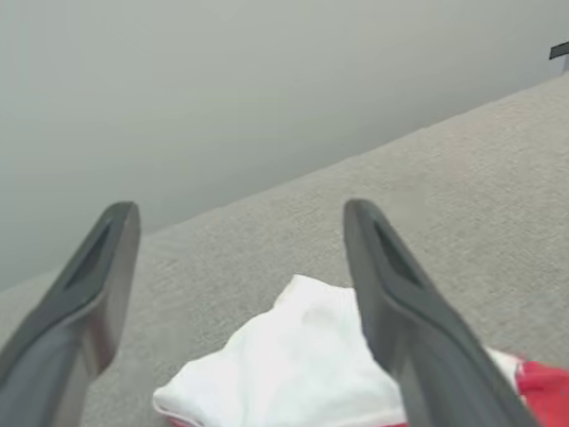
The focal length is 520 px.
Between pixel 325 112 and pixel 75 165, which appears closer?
pixel 75 165

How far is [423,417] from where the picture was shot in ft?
0.240

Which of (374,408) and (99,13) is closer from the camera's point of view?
(374,408)

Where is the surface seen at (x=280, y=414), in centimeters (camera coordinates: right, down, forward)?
(-0.2, 8.2, 21.8)

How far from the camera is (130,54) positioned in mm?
498

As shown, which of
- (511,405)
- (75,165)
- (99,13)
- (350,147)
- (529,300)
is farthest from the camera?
(350,147)

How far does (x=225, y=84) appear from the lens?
0.565 metres

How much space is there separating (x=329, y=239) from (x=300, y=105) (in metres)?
0.296

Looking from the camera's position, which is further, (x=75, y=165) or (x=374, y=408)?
(x=75, y=165)

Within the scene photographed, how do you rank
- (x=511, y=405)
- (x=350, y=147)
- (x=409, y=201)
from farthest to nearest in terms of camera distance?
1. (x=350, y=147)
2. (x=409, y=201)
3. (x=511, y=405)

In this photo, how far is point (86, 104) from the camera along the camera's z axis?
0.507 meters

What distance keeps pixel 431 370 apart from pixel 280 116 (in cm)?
56.5

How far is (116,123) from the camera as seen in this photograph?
0.533m

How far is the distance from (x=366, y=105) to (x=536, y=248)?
14.07 inches

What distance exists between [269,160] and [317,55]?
0.140 meters

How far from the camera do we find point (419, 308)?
80mm

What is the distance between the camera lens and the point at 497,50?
2.364 feet

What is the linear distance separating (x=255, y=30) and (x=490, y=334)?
386 millimetres

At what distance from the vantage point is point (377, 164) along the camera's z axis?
0.460 meters

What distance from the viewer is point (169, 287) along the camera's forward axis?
1.090 feet

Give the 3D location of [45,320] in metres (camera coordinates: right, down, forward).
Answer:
(-0.035, 0.016, 0.073)

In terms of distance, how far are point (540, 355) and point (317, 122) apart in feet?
1.379

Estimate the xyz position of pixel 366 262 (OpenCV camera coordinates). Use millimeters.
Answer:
(14, 8, 92)
